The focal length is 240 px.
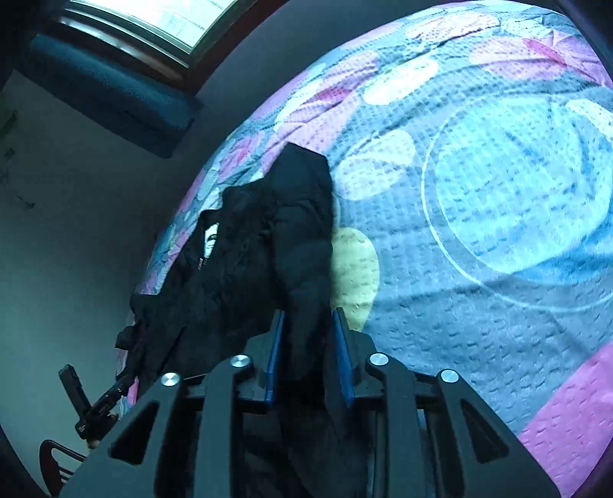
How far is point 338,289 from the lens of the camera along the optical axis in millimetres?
163

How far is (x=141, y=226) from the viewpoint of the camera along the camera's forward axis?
1.176m

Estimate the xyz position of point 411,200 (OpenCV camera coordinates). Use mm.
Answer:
(73, -41, 158)

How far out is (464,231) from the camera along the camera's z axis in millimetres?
125

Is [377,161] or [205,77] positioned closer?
[377,161]

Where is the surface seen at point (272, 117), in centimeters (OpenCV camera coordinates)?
(-7.6, -26.9, 39.6)

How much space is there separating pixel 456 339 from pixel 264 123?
46.7 cm

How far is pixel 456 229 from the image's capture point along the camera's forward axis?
129 mm

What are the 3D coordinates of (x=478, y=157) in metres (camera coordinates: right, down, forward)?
(0.124, -0.074, 0.132)

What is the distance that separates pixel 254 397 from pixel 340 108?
0.319 metres

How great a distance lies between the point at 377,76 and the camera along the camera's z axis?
239 millimetres

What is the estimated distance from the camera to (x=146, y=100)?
0.513 m

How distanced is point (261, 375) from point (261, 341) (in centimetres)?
2.1

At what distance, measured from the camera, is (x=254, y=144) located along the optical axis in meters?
0.394

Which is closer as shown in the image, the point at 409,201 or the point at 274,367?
the point at 274,367

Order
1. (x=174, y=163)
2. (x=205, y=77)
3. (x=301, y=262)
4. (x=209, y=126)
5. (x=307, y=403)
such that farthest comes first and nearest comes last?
(x=174, y=163), (x=209, y=126), (x=205, y=77), (x=301, y=262), (x=307, y=403)

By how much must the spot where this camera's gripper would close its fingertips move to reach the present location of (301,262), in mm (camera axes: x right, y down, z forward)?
(-8, -33, 28)

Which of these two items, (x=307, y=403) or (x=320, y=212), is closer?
(x=307, y=403)

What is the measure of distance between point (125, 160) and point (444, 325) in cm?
137.2

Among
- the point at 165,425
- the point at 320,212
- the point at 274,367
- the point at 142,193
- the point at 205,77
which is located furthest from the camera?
the point at 142,193

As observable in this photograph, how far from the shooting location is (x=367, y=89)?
9.67 inches

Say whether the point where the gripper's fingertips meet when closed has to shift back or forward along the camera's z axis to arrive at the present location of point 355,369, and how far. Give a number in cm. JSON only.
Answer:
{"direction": "back", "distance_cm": 5.3}

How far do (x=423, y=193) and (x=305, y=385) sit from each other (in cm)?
15.1

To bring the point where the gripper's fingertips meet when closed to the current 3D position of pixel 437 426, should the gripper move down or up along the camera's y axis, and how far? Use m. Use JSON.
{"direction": "down", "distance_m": 0.018}

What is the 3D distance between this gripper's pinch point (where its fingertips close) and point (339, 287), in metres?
0.042

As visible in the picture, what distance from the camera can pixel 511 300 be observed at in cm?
9.1

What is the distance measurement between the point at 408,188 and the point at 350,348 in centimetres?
13.0
